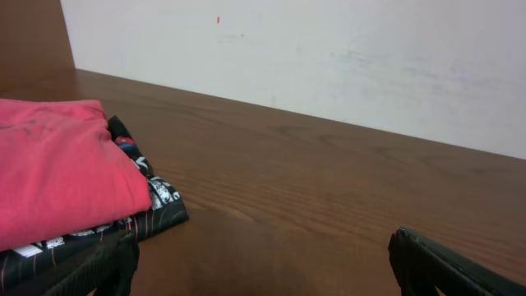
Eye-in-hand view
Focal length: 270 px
[request] Along the tool's pointing axis, how far past the tip is the red garment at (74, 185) (cm)?
[reply] 12.1 cm
[request] left or right of the gripper, the red garment?
[reply] left
